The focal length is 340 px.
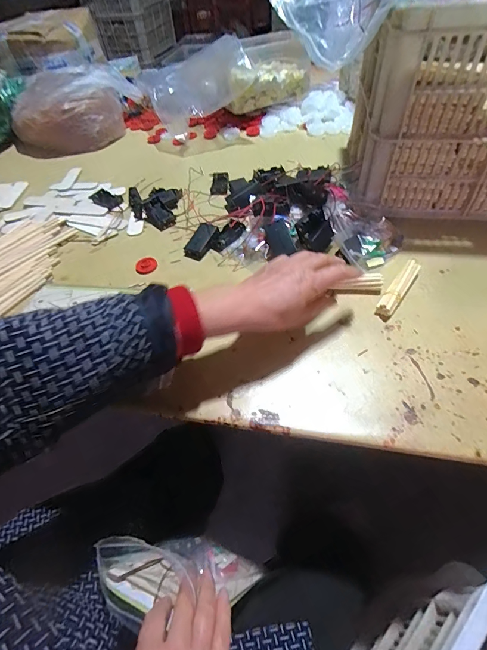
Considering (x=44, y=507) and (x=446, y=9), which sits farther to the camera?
(x=44, y=507)

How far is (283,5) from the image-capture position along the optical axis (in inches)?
18.20

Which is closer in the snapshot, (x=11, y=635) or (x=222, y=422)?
(x=11, y=635)

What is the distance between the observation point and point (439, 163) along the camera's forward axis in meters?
0.485

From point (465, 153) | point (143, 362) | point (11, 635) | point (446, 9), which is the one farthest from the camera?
point (465, 153)

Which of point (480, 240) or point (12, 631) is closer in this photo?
point (12, 631)

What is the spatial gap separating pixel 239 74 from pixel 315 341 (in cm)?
64.0

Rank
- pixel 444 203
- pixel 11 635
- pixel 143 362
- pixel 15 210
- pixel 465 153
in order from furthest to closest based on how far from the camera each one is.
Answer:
pixel 15 210 → pixel 444 203 → pixel 465 153 → pixel 143 362 → pixel 11 635

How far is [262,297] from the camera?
0.348 meters

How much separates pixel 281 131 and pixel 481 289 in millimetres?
547

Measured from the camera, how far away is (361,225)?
51.8cm

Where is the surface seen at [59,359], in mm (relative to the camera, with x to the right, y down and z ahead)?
(-151, 28, 278)

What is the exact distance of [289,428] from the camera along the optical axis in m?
0.356

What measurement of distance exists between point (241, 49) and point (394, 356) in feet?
2.179

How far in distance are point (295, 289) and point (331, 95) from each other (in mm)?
694

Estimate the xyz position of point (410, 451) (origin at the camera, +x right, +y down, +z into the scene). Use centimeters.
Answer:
(16.2, 12.2, 33.9)

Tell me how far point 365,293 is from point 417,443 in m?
0.199

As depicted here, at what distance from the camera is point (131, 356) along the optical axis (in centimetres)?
29.8

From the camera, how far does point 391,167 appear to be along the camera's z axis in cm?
49.9

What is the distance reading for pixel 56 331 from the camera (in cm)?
28.2

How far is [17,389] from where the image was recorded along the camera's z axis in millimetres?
269

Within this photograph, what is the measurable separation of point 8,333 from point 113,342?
0.262 ft

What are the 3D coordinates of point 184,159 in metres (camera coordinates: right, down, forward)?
(-0.129, -0.361, 0.730)
